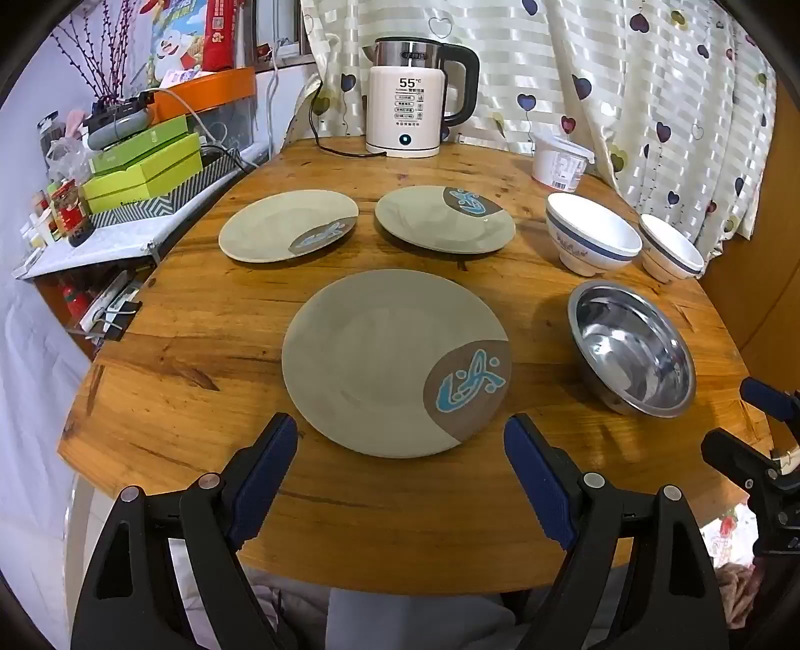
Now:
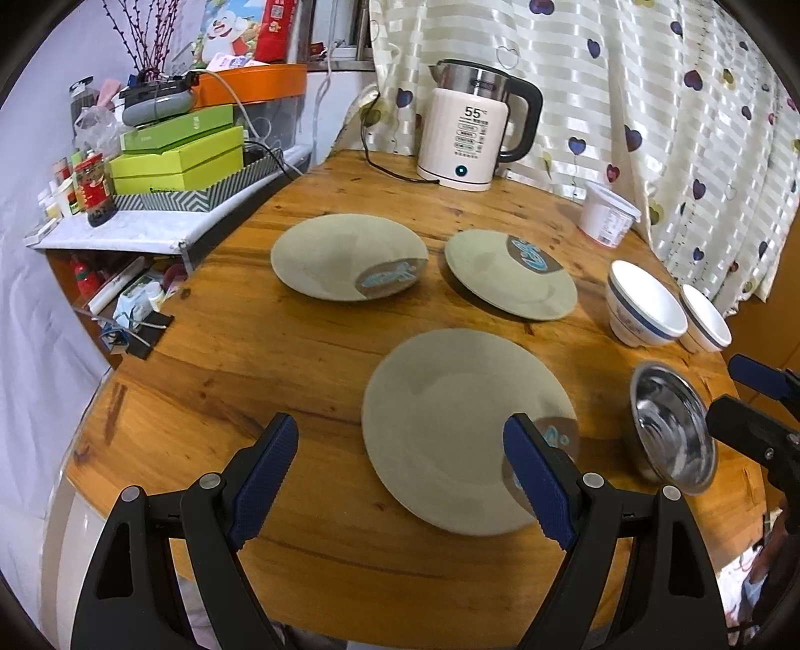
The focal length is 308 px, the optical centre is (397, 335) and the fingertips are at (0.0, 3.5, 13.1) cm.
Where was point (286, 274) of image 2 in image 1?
[231, 250]
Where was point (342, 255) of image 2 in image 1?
[280, 226]
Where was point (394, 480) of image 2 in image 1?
[315, 412]
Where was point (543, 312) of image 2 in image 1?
[475, 248]
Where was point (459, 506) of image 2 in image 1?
[384, 431]
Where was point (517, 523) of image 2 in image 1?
[448, 442]
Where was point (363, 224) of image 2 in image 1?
[300, 197]
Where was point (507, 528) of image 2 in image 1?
[439, 448]
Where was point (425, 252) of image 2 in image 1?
[356, 211]
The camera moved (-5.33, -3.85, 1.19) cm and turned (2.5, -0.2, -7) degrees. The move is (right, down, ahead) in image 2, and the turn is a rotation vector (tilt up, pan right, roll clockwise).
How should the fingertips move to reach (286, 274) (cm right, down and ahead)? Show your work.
In image 1: (231, 250)
Lens distortion: too large to triangulate
Estimated depth: about 25.0 cm
Right of the camera: about -9.6 cm
Down from the camera: about -5.2 cm
Offset = (right, down, depth) - fingertips = (-9.6, -5.2, 25.0) - (0.0, 3.5, 13.1) = (-9.6, -8.7, 11.9) cm
Would closing now pinch that exact spot? no
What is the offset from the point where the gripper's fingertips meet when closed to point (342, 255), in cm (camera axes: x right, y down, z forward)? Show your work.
In image 1: (280, 226)
Lens distortion: too large to triangulate
Estimated depth: about 29.2 cm
Right of the camera: about -5.4 cm
Down from the camera: about -7.8 cm
Offset = (right, down, depth) - fingertips = (-5.4, -7.8, 29.2) - (0.0, 3.5, 13.1) = (-5.4, -11.3, 16.1) cm
Would closing now pinch that exact spot? no
